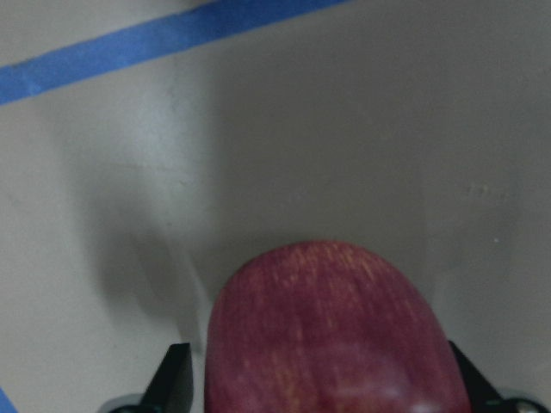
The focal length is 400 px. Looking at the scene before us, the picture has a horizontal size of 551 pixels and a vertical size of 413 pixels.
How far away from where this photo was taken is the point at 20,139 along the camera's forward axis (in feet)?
0.392

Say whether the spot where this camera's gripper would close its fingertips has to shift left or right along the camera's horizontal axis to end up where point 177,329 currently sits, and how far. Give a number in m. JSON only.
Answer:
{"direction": "left", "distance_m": 0.050}

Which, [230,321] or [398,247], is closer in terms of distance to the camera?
[230,321]

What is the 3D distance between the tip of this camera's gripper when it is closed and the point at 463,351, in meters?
0.062

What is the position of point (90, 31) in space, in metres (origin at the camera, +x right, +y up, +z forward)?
(-0.052, 0.049, 0.110)

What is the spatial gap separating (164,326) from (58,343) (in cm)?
4.0

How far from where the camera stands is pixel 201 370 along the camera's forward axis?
15.6 centimetres

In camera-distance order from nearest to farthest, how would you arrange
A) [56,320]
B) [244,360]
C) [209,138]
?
[244,360]
[209,138]
[56,320]

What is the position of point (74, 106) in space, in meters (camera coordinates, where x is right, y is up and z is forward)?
(-0.060, 0.030, 0.117)

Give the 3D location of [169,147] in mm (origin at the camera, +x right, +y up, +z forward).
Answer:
(-34, 19, 123)

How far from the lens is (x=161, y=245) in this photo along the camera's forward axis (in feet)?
0.444

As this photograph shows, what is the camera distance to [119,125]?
0.120 metres

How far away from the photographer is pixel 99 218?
0.428ft

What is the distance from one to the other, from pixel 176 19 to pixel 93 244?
76 mm

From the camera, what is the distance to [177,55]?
0.373ft

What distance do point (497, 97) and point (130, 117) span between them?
0.113 metres

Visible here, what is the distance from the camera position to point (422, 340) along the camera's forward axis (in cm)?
10.6

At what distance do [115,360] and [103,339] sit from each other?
0.010 m

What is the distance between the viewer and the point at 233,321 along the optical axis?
0.373 feet

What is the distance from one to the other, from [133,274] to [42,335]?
4.3cm

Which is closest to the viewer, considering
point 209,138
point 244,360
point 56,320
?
point 244,360

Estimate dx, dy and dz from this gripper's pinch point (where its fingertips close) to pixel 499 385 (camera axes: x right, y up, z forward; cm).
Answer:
(8.2, -1.8, 0.8)

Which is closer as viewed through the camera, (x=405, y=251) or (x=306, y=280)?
(x=306, y=280)

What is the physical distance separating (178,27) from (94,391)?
13.8 centimetres

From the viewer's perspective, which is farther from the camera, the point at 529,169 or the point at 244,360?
the point at 529,169

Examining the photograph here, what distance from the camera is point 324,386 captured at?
0.093 metres
